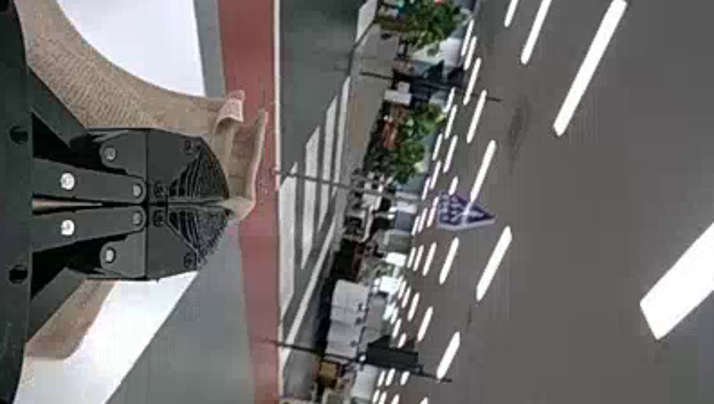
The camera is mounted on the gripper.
- Depth to the grey ceiling at x=608, y=213, please.
- 2.92 m.
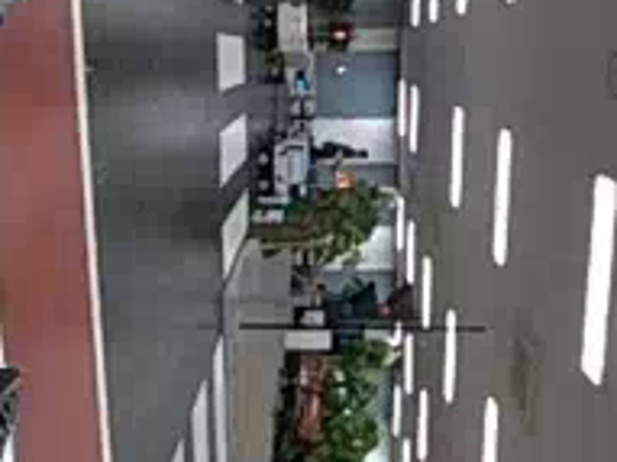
- Depth to pixel x=486, y=201, please.
- 7.63 m.
